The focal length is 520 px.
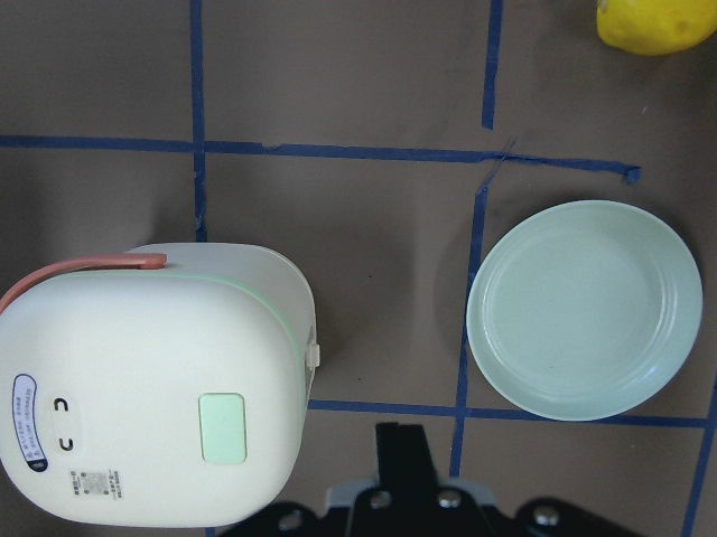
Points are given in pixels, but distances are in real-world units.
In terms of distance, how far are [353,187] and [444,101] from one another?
0.104 m

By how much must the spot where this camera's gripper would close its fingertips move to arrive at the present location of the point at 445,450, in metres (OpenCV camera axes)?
(0.067, 0.120, 0.343)

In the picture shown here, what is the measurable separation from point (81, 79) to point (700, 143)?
52.2cm

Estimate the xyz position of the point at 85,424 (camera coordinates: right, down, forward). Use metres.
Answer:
(-0.163, 0.093, 0.301)

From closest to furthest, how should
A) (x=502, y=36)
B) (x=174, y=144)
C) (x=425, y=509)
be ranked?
(x=425, y=509) < (x=502, y=36) < (x=174, y=144)

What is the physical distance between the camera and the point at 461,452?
0.502 metres

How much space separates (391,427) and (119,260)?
23.4 centimetres

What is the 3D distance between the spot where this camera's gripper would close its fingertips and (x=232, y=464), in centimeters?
18.0

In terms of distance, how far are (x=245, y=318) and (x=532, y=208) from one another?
0.893 feet

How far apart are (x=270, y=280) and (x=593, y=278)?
0.922ft

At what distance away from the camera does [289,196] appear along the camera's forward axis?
451 mm

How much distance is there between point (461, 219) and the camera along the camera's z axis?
0.452 meters

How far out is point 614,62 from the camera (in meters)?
0.419

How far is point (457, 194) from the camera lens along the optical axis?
447 millimetres

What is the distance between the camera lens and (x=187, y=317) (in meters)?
0.291

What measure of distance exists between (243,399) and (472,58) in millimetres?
317

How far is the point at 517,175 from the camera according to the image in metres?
0.441

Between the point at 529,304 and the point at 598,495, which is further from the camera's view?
the point at 598,495

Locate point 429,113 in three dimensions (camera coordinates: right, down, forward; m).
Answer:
(0.054, -0.127, 0.432)

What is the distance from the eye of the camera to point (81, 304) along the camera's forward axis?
0.955 feet

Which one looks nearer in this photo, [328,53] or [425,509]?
[425,509]

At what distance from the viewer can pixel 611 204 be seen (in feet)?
1.386

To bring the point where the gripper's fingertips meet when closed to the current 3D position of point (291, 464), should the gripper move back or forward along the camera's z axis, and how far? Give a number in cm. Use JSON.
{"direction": "forward", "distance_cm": 16.2}

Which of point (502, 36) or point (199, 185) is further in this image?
point (199, 185)

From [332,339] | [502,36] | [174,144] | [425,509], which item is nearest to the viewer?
[425,509]

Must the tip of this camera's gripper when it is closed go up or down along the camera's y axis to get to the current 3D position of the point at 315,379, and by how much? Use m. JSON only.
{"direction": "down", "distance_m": 0.049}

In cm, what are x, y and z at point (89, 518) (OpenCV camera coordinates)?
(-17.0, 15.7, 31.7)
